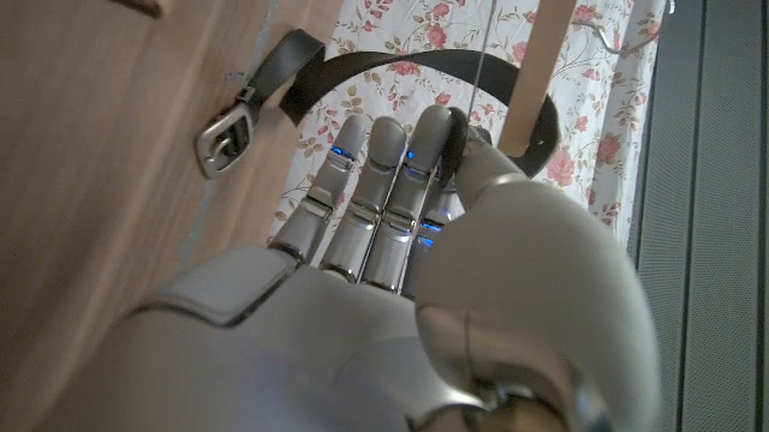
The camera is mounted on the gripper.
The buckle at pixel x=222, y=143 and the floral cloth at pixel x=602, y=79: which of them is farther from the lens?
the floral cloth
